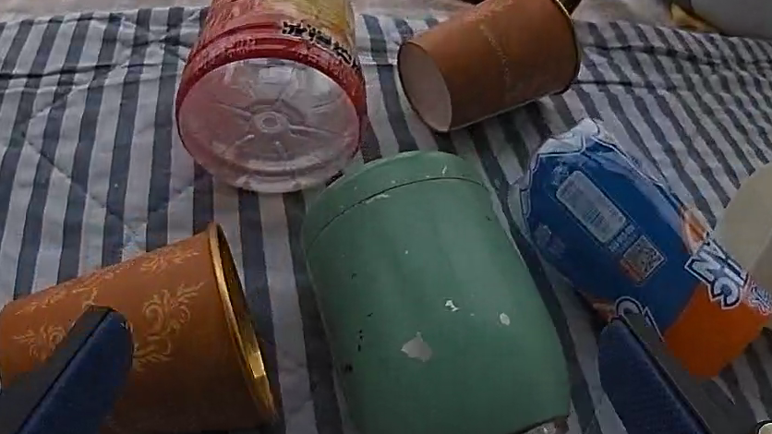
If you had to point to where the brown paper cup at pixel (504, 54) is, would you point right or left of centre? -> Right.
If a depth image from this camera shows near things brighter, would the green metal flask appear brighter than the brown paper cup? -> Yes.
